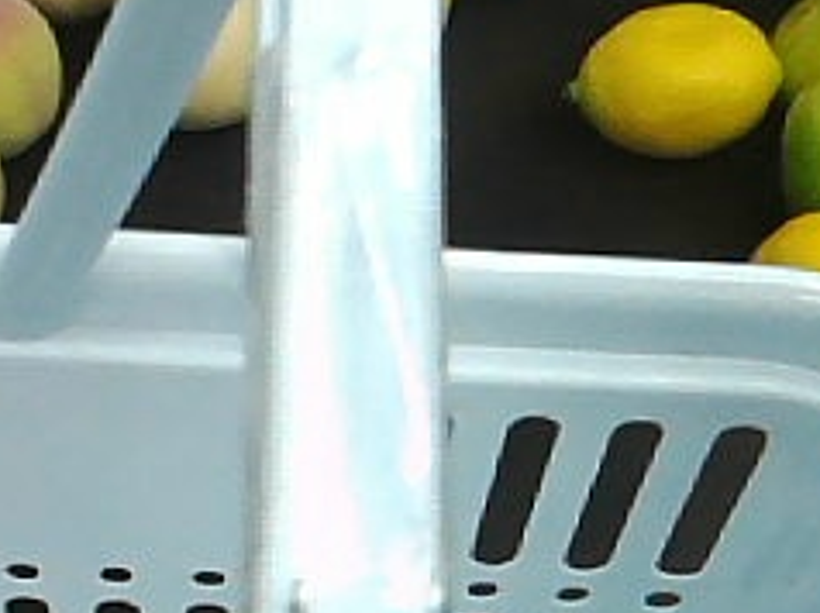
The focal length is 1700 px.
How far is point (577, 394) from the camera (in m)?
0.264
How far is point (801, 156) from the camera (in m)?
0.678
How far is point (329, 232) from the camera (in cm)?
13.2
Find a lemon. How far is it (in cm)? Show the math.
Location: (677, 80)
Opposite edges: (573, 80), (780, 80)
Apparent span = 780 − 573 = 207 px
Physical span ≈ 8.7 cm
Distance = focal length × physical span ÷ apparent span = 1700 × 8.7 ÷ 207 = 71.4 cm
